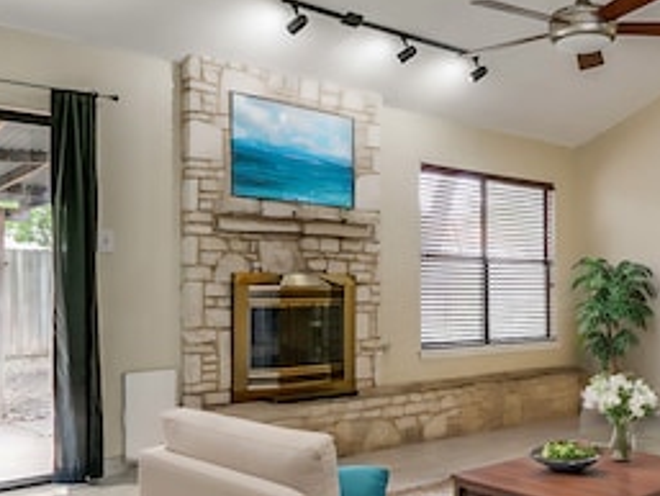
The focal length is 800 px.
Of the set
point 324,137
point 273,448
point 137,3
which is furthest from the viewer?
point 324,137

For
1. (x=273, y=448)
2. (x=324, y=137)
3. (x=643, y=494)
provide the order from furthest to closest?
(x=324, y=137)
(x=643, y=494)
(x=273, y=448)

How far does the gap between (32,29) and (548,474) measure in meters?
4.27

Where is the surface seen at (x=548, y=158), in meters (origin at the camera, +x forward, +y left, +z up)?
(8.34, -2.34, 0.95)

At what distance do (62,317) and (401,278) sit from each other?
296cm

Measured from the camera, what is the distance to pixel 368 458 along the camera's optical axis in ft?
20.4

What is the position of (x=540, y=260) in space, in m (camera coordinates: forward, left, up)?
(8.27, -2.26, -0.14)

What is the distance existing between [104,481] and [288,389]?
146 centimetres

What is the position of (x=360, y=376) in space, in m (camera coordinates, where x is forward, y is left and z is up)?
(6.65, -0.28, -1.09)

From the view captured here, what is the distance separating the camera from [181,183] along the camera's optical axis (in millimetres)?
5932

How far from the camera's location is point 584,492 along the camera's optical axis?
345 cm

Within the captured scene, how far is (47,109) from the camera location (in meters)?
5.58

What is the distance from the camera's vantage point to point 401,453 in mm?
6338

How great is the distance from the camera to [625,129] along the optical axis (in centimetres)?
808

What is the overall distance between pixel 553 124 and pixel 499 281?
1691 millimetres

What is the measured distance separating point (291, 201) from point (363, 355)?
4.71 ft

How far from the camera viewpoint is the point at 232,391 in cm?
592

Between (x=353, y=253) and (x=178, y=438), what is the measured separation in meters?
4.16

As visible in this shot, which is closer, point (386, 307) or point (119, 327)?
point (119, 327)

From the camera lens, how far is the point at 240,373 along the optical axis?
5.94 metres

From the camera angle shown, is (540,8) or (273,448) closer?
(273,448)

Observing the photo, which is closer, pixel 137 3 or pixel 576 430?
pixel 137 3

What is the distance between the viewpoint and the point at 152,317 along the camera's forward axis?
5.84 m
